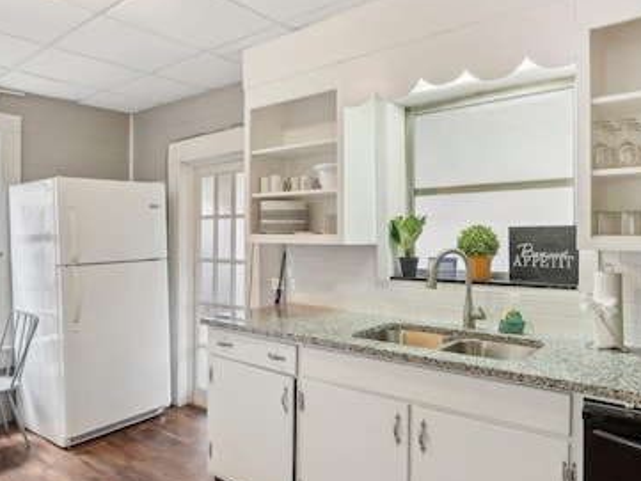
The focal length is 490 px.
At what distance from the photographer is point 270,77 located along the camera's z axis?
2975 millimetres

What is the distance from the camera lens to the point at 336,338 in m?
2.19

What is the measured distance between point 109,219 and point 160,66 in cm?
114

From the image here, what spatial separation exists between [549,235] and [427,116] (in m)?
0.98

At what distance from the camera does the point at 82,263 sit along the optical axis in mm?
3494

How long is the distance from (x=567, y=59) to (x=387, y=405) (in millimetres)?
1573

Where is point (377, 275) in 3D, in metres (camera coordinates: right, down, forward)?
(0.33, 0.20, 2.74)

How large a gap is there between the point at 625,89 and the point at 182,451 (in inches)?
129

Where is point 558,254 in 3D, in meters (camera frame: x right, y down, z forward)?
(1.11, 0.06, 2.20)

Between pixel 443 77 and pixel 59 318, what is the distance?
9.53ft

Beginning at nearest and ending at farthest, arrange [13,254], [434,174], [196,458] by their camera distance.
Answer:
[434,174] < [196,458] < [13,254]

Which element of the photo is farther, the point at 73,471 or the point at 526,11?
the point at 73,471

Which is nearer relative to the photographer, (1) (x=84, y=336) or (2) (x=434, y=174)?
(2) (x=434, y=174)

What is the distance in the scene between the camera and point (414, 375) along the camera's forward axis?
1916 mm

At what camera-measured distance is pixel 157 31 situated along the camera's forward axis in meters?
2.80

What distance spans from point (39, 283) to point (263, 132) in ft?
6.39

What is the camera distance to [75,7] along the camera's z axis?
2552mm

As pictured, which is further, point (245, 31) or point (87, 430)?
point (87, 430)

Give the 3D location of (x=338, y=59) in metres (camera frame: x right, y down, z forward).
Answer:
(0.11, -0.99, 2.65)

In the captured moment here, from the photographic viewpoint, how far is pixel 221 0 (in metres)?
2.45

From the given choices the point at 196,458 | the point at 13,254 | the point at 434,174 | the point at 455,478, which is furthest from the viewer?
the point at 13,254

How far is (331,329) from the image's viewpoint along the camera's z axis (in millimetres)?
2391

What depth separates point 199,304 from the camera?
4230 millimetres
